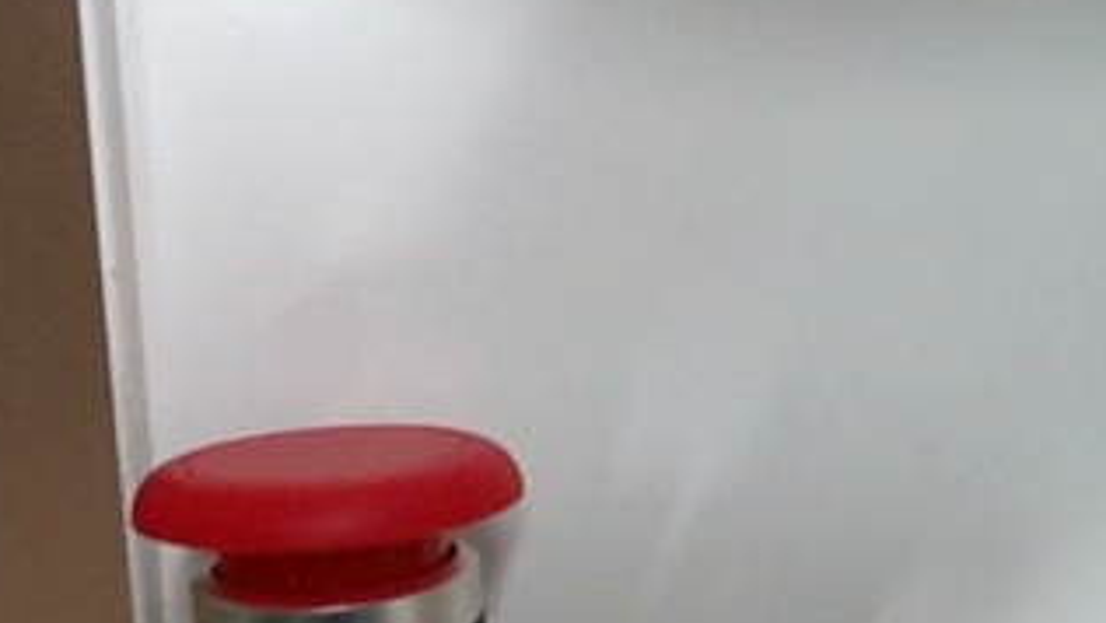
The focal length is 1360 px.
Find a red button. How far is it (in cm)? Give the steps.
Position in the image: (316, 519)
Edges: (146, 533), (515, 498)
Apparent span = sqrt((515 - 146)**2 + (533 - 498)**2) = 371 px
Physical span ~ 3.6 cm
Depth = focal length * physical span / apparent span = 1360 * 3.6 / 371 = 13.2 cm
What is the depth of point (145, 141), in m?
0.163
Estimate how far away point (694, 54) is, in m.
0.169
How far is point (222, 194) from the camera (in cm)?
16.8
